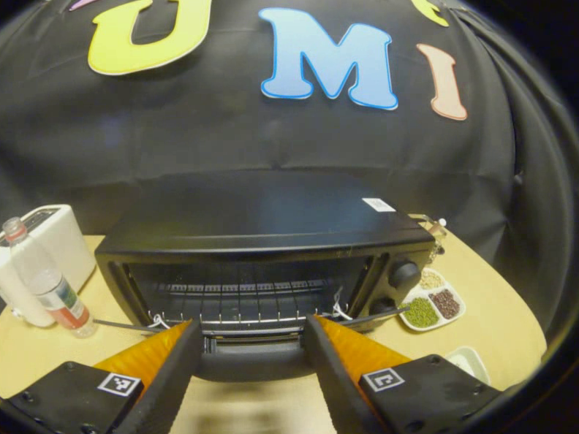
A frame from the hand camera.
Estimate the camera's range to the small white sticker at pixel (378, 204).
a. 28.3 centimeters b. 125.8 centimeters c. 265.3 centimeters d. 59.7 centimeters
a
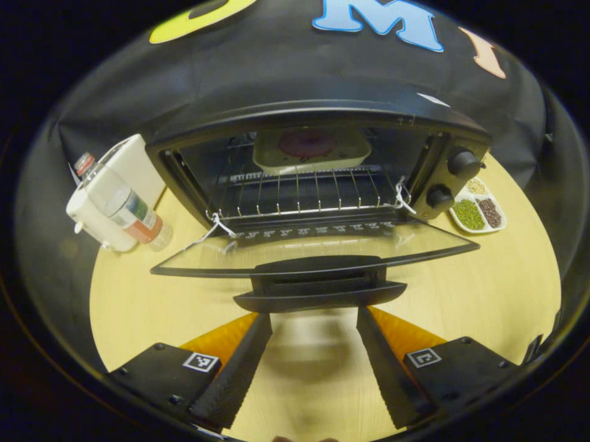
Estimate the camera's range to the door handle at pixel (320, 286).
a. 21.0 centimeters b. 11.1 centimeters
b
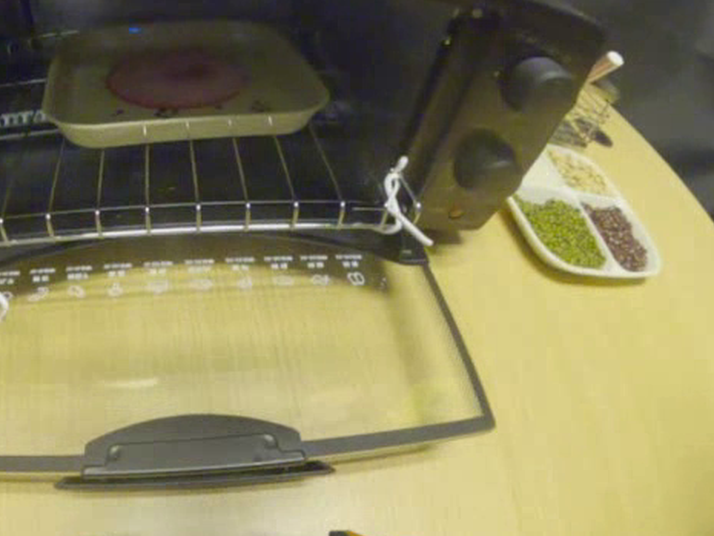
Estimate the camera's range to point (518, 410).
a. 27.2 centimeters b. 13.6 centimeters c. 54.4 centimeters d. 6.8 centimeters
a
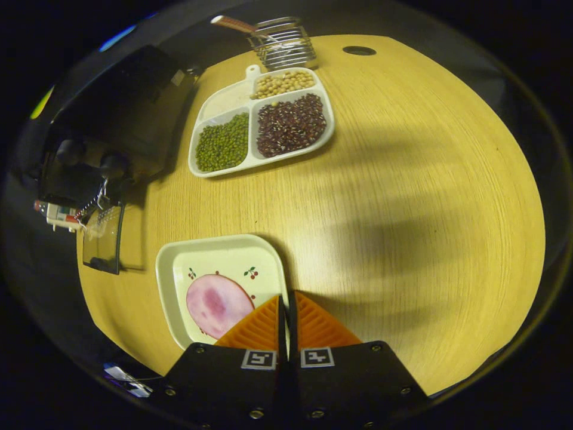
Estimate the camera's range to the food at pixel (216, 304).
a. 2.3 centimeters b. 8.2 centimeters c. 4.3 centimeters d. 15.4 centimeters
d
